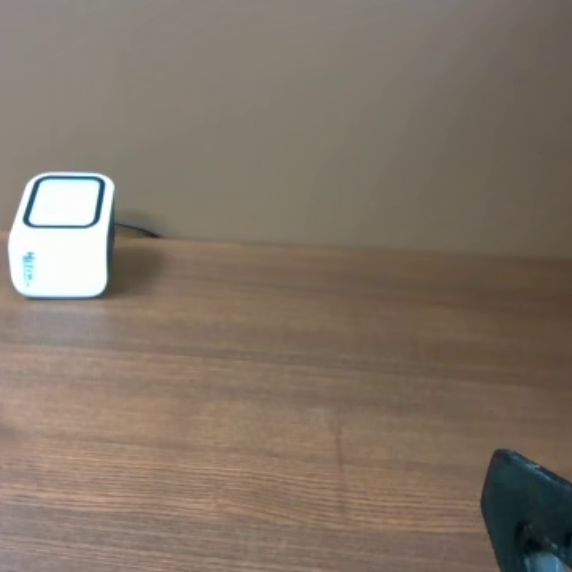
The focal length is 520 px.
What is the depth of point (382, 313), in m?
0.495
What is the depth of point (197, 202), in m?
0.615
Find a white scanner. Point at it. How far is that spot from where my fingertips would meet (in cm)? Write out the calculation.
Where the fingertips would meet: pixel (233, 473), depth ≈ 9.5 cm
White scanner: pixel (61, 232), depth ≈ 47.8 cm
Ahead = object depth − fingertip depth = 47.8 − 9.5 = 38.3 cm
Right of the fingertips ≈ -16.1 cm
Down from the fingertips ≈ -8.3 cm
Total distance = √(ahead² + right² + down²) = √(38.3² + (-16.1)² + (-8.3)²) = 42.4 cm
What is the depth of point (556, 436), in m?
0.358
